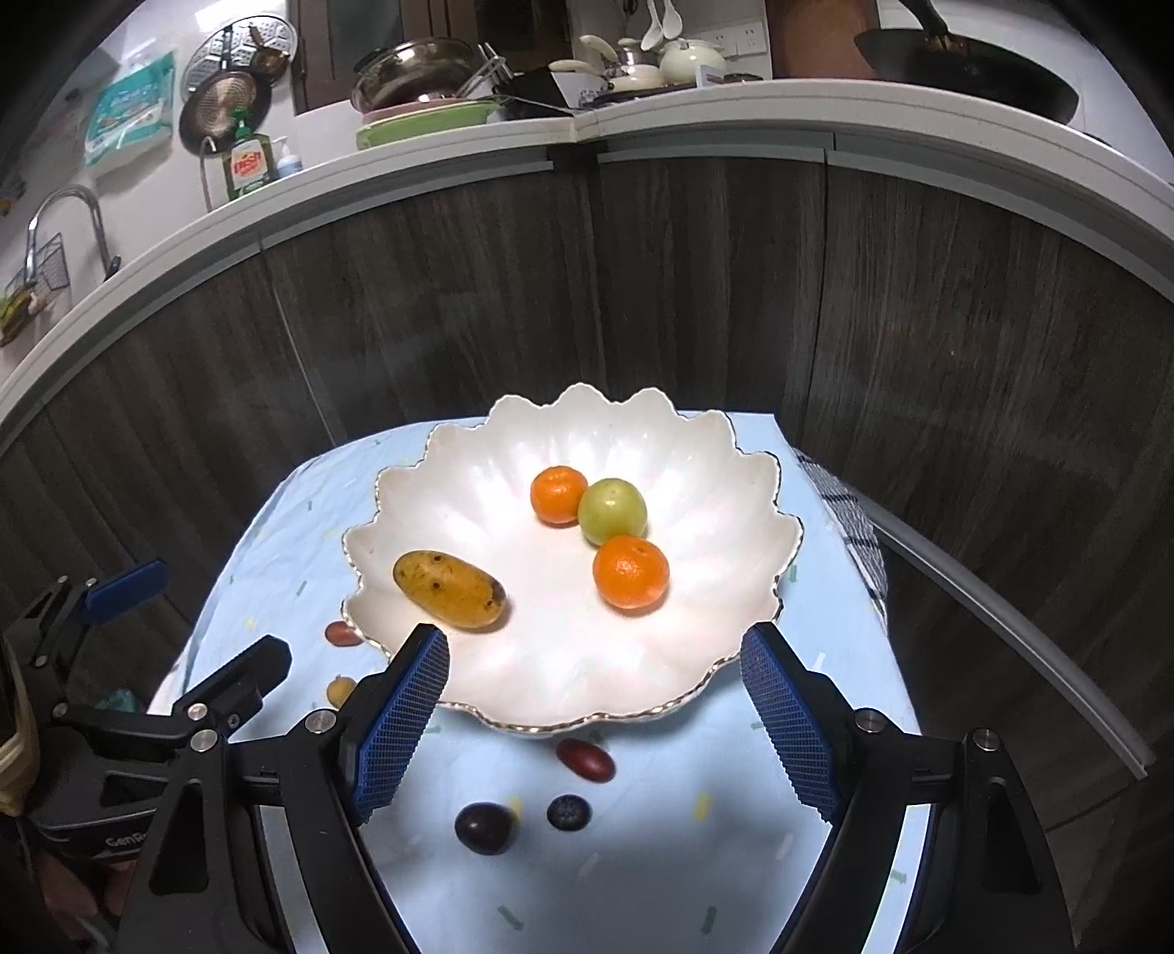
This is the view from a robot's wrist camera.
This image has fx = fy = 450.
Would the dark blueberry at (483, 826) need a longer hook than the orange at (629, 568) to pull it in to the camera?
A) no
B) yes

A

Making a collage where they overlap and the real depth order is kept, which of the orange at (629, 568) or the dark blueberry goes in front?
A) the dark blueberry
B) the orange

A

Treating the image as a 2D array with row 0 at the bottom, is the dark blueberry in a higher-numbered row than the orange at (629, 568)?
A) yes
B) no

B

